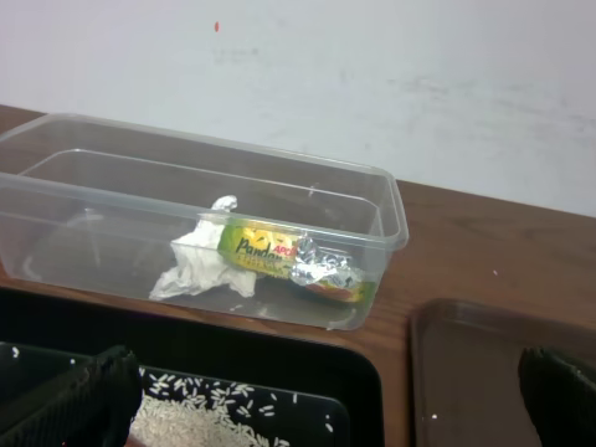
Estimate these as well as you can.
<question>Looking at this photo, is the white wall near (426,86) or the rice near (196,416) farther from where the picture was taken?</question>
<answer>the white wall</answer>
<question>Which has the lower depth value, pixel (139,107) or pixel (56,344)?</question>
<answer>pixel (56,344)</answer>
<question>Depth to pixel (219,348), please.</question>
<answer>about 10.6 inches</answer>
<question>Can you tell how far pixel (546,54) is from the camera?</question>
<answer>about 19.8 inches</answer>
<question>What's the distance from my viewpoint to pixel (405,370)?</question>
<answer>about 11.9 inches</answer>
<question>camera to pixel (350,158) distance pls</question>
<answer>about 24.0 inches</answer>
